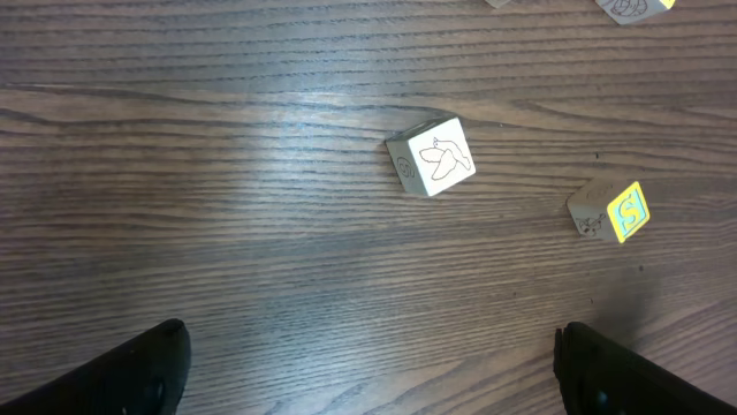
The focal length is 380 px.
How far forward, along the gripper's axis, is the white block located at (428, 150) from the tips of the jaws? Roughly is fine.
Approximately 10 centimeters

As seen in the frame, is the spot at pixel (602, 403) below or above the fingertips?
Below

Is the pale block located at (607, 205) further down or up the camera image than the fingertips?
Up

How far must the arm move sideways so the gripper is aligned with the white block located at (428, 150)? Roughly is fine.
3 centimeters right

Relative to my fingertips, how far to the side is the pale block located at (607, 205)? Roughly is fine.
14 centimeters right

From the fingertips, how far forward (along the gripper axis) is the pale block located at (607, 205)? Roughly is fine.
Approximately 13 centimeters

